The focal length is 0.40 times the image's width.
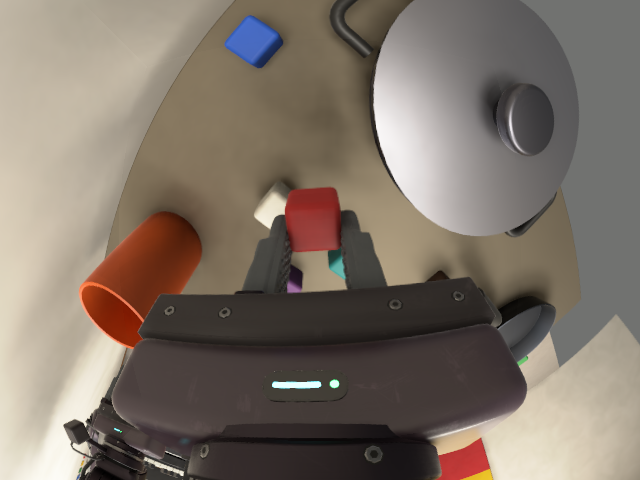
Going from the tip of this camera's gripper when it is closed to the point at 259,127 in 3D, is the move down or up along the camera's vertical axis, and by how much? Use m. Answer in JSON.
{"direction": "up", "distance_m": 0.082}

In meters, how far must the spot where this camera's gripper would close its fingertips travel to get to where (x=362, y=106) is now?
0.105

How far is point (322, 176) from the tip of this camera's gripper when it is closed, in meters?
0.067

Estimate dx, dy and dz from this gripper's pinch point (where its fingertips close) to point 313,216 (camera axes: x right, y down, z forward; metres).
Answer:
(-0.001, -0.003, -0.030)

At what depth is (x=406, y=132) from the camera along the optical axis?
139mm

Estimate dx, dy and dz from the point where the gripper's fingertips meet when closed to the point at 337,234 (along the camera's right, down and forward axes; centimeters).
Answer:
(1.2, 0.6, -2.4)

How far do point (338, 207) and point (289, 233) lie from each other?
30mm

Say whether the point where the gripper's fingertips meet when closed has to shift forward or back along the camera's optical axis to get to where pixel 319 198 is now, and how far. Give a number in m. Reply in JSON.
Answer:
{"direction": "back", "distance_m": 0.026}

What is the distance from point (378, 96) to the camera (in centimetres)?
12.8

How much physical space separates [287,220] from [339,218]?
2.8cm

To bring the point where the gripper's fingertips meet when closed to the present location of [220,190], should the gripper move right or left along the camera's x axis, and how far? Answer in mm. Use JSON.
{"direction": "left", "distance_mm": 87}

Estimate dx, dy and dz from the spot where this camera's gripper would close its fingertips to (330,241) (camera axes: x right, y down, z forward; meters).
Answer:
(0.009, 0.010, -0.022)

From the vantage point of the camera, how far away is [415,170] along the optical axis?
0.151 metres

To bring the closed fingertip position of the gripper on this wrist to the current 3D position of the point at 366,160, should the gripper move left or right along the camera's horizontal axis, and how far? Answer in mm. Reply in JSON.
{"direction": "right", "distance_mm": 42}

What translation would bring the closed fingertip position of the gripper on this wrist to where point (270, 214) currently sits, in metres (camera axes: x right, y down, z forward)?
(-0.036, -0.011, 0.034)

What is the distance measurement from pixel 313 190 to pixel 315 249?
0.035 metres

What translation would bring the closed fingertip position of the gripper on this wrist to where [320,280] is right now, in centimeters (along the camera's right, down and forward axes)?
(0.3, 5.2, 10.6)

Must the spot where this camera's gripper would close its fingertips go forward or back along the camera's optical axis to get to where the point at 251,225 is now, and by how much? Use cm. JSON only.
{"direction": "forward", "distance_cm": 7.2}

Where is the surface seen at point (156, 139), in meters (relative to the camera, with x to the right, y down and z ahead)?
(-0.149, -0.092, 0.189)

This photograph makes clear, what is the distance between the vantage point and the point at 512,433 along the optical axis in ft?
7.695
